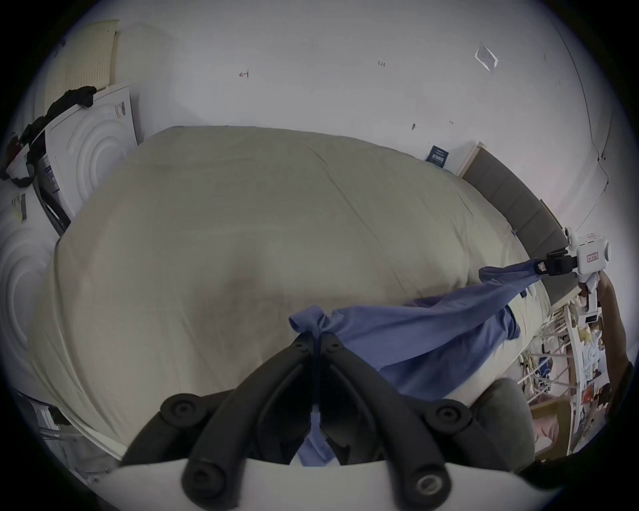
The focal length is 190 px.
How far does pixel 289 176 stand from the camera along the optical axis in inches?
18.23

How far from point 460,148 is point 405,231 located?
4.057 ft

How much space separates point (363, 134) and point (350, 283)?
97.5 cm

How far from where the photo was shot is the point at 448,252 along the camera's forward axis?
43.9 centimetres

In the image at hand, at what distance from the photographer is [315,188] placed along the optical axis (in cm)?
45.2

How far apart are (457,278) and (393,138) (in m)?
0.958

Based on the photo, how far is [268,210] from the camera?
36.8 cm

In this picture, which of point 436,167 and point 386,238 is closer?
point 386,238

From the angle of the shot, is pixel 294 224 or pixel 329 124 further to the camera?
pixel 329 124

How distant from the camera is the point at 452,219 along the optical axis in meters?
0.564

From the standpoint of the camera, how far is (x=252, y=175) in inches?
17.02

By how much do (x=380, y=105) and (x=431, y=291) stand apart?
998 mm

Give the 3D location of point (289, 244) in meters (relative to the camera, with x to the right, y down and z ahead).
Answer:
(-0.054, -0.020, 0.328)

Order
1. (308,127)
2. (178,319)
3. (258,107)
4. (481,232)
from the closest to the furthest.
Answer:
(178,319) < (481,232) < (258,107) < (308,127)

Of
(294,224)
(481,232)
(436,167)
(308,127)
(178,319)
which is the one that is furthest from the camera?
(436,167)

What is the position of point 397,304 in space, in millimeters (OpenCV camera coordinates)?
(136, 85, 305)

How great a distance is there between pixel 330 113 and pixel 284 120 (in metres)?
0.243

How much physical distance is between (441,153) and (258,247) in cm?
141.1

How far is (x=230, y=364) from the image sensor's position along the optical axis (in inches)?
7.73

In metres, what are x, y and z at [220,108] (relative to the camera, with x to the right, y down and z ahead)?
(-0.497, -0.741, 0.664)

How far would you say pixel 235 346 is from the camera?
0.696ft

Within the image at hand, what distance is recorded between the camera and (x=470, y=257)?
0.460m

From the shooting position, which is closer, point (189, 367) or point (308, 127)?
point (189, 367)
